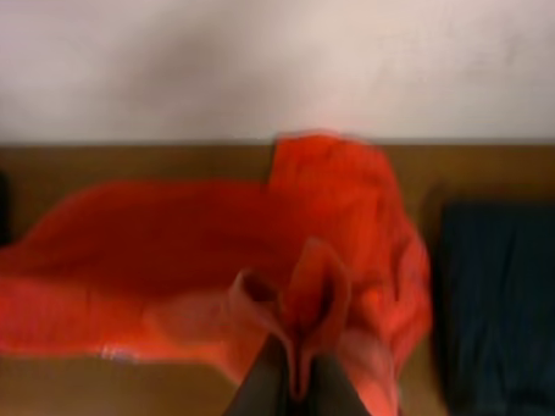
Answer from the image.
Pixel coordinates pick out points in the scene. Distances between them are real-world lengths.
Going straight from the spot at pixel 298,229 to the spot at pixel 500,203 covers 254 mm.
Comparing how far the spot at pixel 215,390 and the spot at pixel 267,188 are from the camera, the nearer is the spot at pixel 215,390.
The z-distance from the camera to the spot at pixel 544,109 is 469 mm.
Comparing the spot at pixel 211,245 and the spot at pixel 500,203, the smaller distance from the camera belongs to the spot at pixel 500,203.
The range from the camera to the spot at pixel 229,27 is 426 mm.
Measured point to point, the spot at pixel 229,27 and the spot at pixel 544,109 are 388 mm apart.
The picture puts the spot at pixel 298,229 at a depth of 538 mm.
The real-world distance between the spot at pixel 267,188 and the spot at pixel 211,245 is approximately 115 mm.
